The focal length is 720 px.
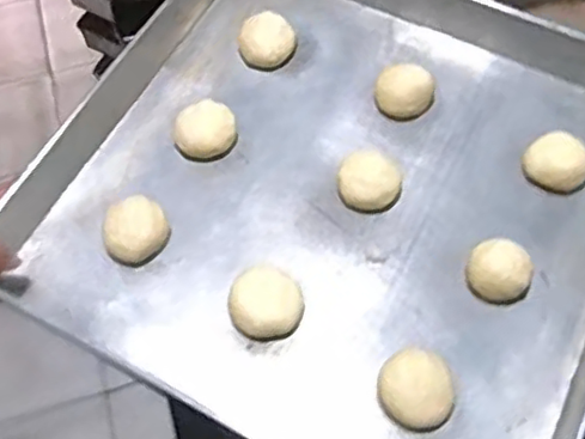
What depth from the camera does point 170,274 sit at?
614 mm

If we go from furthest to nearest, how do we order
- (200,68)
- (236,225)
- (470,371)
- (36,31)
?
1. (36,31)
2. (200,68)
3. (236,225)
4. (470,371)

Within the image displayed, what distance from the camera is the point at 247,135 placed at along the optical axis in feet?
2.220

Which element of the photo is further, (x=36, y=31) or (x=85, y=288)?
(x=36, y=31)

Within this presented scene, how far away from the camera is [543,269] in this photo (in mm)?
601

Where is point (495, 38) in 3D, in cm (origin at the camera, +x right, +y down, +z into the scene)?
(20.1, -17.9, 71.9)

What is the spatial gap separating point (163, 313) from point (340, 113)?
0.252 m

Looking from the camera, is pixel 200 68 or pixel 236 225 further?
pixel 200 68

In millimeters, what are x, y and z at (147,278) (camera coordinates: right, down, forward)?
(-125, 50, 611)

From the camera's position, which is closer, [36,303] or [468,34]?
[36,303]

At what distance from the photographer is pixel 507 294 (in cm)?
57.9

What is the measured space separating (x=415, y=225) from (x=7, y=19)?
178.0 centimetres

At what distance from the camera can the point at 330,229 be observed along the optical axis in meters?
0.634

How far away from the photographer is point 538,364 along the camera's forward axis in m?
0.559

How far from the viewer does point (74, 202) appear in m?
0.639

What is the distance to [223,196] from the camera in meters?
0.651

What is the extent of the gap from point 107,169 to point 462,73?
0.351 metres

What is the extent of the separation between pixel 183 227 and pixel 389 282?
186 mm

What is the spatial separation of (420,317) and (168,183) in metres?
0.255

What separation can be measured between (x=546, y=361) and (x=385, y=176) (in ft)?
0.641

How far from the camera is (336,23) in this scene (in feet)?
2.351

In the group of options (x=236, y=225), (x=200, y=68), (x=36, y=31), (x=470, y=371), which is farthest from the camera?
(x=36, y=31)

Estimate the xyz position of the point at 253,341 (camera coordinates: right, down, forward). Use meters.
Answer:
(-0.033, 0.100, 0.588)
